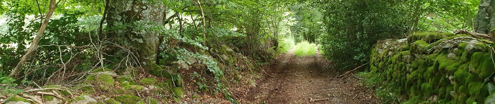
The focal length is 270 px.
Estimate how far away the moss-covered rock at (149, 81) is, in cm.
405.9
